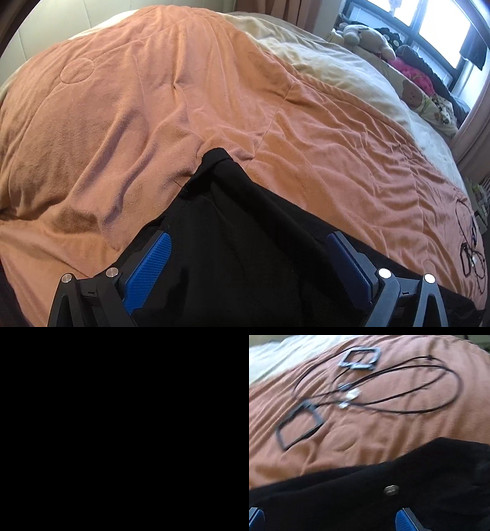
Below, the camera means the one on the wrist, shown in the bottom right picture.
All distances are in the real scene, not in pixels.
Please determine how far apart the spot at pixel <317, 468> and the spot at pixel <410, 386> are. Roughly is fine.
7 inches.
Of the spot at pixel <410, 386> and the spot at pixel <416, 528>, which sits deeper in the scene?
The spot at pixel <410, 386>.
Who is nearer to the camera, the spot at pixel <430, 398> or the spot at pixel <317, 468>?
The spot at pixel <317, 468>.
